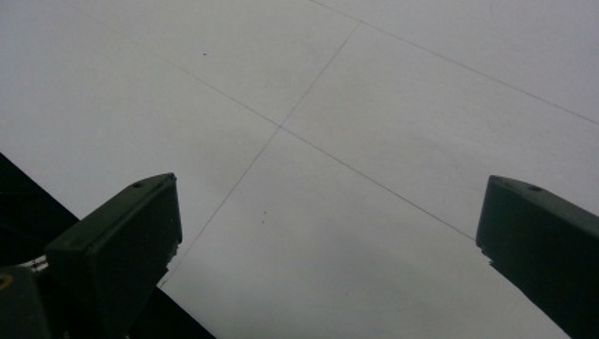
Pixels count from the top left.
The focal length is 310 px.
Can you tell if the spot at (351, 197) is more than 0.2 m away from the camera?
No
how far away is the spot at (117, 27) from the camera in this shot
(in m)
0.223 m
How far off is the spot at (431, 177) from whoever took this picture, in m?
0.166 m
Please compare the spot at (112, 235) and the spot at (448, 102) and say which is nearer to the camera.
The spot at (112, 235)
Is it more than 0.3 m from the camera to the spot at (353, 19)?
No
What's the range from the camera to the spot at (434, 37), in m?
0.196 m
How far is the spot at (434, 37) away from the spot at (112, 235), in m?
0.208 m
